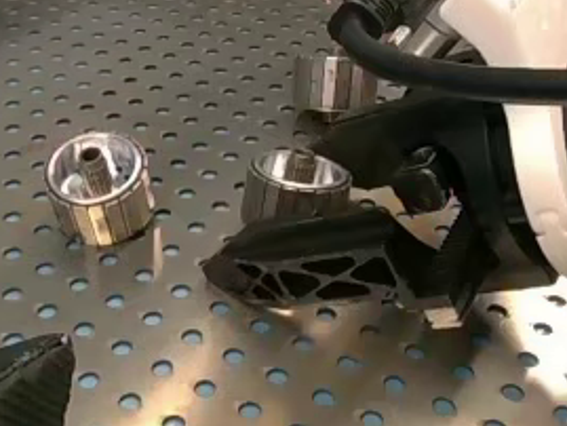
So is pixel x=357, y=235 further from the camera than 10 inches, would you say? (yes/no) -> no
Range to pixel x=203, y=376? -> 8.8 inches
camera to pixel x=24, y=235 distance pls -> 10.6 inches
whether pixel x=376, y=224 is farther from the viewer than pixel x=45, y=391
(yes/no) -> yes
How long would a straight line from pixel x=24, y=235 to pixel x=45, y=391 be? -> 7.3 inches
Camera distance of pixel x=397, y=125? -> 8.5 inches
